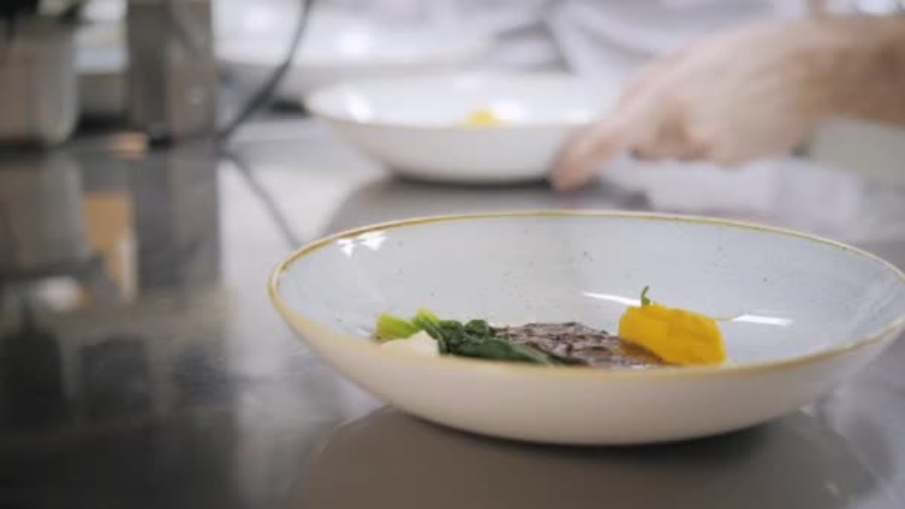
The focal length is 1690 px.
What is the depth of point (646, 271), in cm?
77.3
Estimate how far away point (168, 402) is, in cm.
71.3
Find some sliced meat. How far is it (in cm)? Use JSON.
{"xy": [582, 344], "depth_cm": 67.3}
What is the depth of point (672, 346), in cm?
66.8
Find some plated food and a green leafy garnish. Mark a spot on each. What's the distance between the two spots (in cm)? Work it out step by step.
Plated food: pixel (564, 338), depth ≈ 67.9 cm
Green leafy garnish: pixel (463, 338), depth ≈ 67.2 cm
Offset in the image plane ≈ 4.1 cm
Depth offset = 67.9 − 67.2 = 0.7 cm
Distance = √(offset in the image plane² + depth offset²) = √(4.1² + 0.7²) = 4.2 cm
